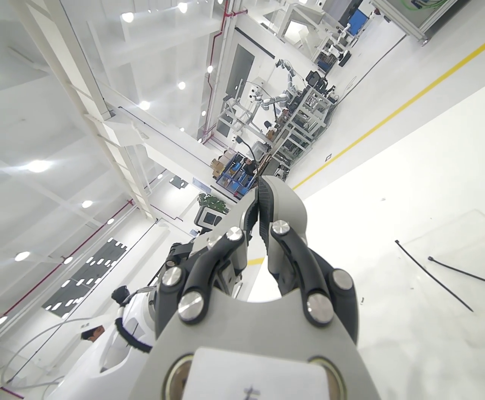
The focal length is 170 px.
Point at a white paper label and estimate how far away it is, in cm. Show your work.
Position in the image: (219, 374)
Edges: (189, 373), (325, 373)
Apparent span = 325 - 189 = 136 px
Real span ~ 3.8 cm
Distance from the camera = focal length * real span / apparent span = 170 * 3.8 / 136 = 4.8 cm
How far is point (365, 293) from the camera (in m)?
0.28
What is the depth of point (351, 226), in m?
0.39
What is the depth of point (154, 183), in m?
6.39
